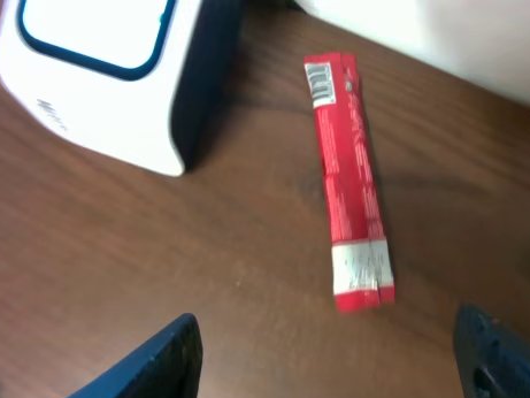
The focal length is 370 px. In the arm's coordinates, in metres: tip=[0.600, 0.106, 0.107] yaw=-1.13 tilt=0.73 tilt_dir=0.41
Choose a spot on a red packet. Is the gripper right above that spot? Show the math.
Red packet: pixel (361, 262)
Spot straight below the gripper: (313, 332)
Offset right in the picture ≈ 0.026 m
Offset up in the picture ≈ 0.035 m
Picture right, in the arm's axes = (cos(yaw), sin(yaw)) = (cos(-1.13), sin(-1.13)) = (0.427, -0.904)
Picture up, in the arm's axes = (-sin(yaw), cos(yaw)) = (0.904, 0.427)
Move = offset right × picture right + offset up × picture up = 0.026 × (0.427, -0.904) + 0.035 × (0.904, 0.427) = (0.043, -0.009) m
Goal = tip + move = (0.600, 0.106) + (0.043, -0.009) = (0.643, 0.097) m
Distance to move = √(0.043² + (-0.009)²) = 0.044 m
Lined up (within 0.02 m)? 0.044 ≥ 0.02, so no
